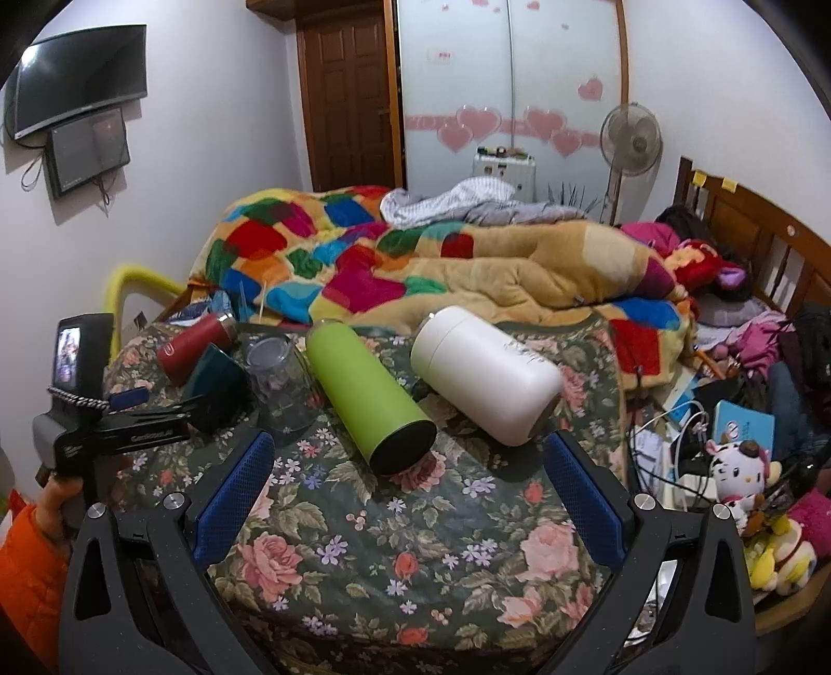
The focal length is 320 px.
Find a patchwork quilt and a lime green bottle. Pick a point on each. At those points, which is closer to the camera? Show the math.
Patchwork quilt: at (389, 259), depth ≈ 77.1 cm
Lime green bottle: at (369, 394), depth ≈ 26.6 cm
Comparison: 26.6 < 77.1
Answer: lime green bottle
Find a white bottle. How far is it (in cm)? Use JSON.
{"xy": [483, 374], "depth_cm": 25.7}
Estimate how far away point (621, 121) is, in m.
1.041
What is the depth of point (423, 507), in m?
0.245
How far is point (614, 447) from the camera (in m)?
0.324
